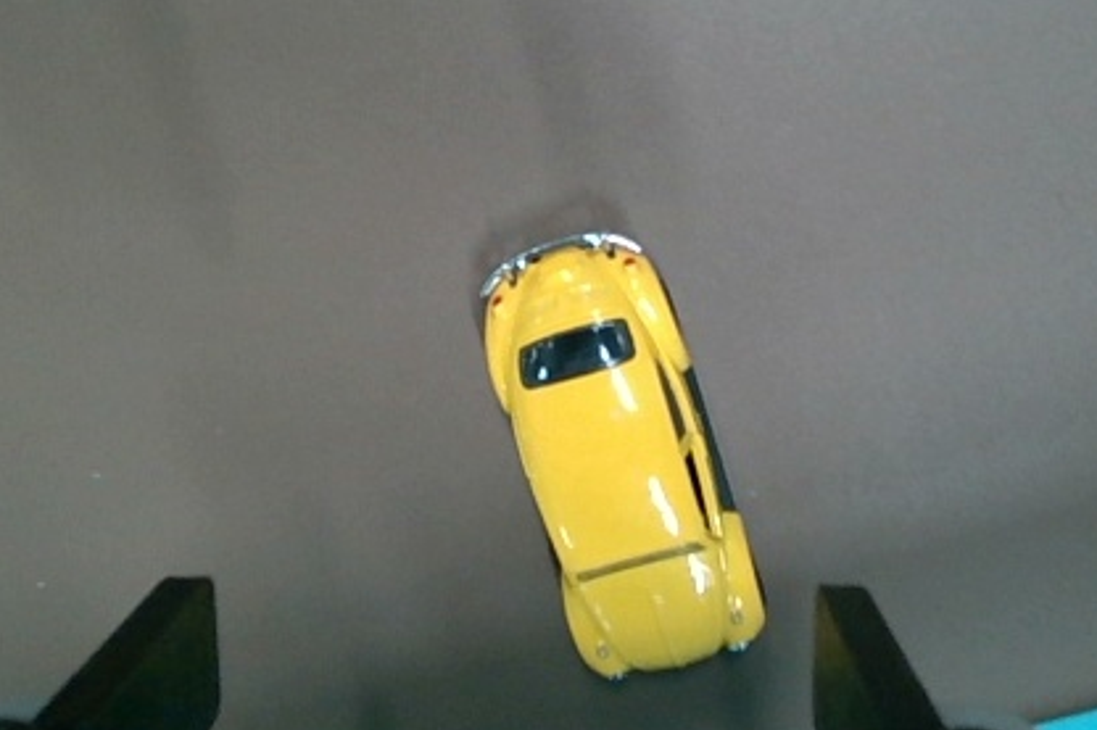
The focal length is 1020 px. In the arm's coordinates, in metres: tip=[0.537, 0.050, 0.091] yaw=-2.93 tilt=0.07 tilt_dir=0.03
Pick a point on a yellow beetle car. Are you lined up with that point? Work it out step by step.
Yellow beetle car: pixel (589, 362)
Where the gripper would land: (559, 473)
Offset right in the image ≈ 0.007 m
Offset up in the image ≈ 0.025 m
Image right, in the arm's axes = (cos(yaw), sin(yaw)) = (cos(-2.93), sin(-2.93)) = (-0.978, -0.210)
Image up, in the arm's axes = (-sin(yaw), cos(yaw)) = (0.210, -0.978)
Move = offset right * image right + offset up * image up = 0.007 * (-0.978, -0.210) + 0.025 * (0.210, -0.978) = (-0.002, -0.026) m
Target = tip + move = (0.537, 0.050) + (-0.002, -0.026) = (0.535, 0.024) m
Length of the move = sqrt((-0.002)^2 + (-0.026)^2) = 0.026 m
Lined up (within 0.02 m)? 0.026 >= 0.02, so no
